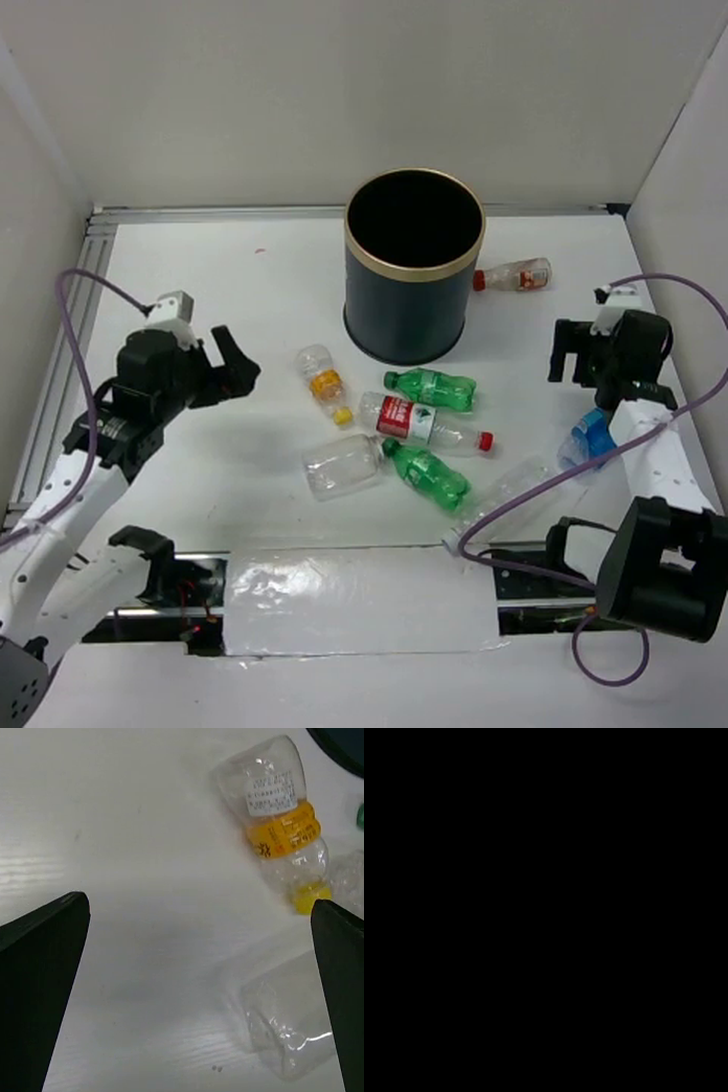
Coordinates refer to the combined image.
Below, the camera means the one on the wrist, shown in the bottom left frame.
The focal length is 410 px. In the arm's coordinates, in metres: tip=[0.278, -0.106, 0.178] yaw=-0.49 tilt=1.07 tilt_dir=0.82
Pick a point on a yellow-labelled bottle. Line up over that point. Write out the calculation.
Yellow-labelled bottle: at (282, 827)
Going straight down, the gripper lands at: (110, 908)
Gap right in the picture ≈ 0.115 m
Gap up in the picture ≈ 0.060 m
Picture right, in the arm's axes = (cos(yaw), sin(yaw)) = (cos(-0.49), sin(-0.49)) = (0.882, -0.471)
Picture up, in the arm's axes = (-sin(yaw), cos(yaw)) = (0.471, 0.882)
Move = gap right × picture right + gap up × picture up = 0.115 × (0.882, -0.471) + 0.060 × (0.471, 0.882) = (0.130, -0.001) m
Goal = tip + move = (0.278, -0.106) + (0.130, -0.001) = (0.408, -0.107) m
Length of the move = √(0.130² + (-0.001)²) = 0.130 m
Lined up already (within 0.02 m)? 0.130 ≥ 0.02, so no
